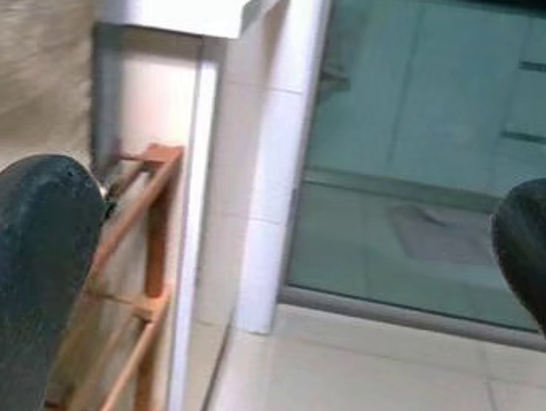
Prompt: What distance separates the spot at pixel (236, 33) from the camera in cm?
Response: 62.4 cm

Prompt: What's the camera depth reading for the spot at pixel (247, 12) in cm?
Response: 65.8 cm

Prompt: Could you work out the distance between the spot at pixel (273, 133) and the spot at pixel (236, 33) in cm?
Response: 49.1 cm

Prompt: I'm checking: the spot at pixel (167, 295) further than 100 cm from the camera? True or false?
Response: False

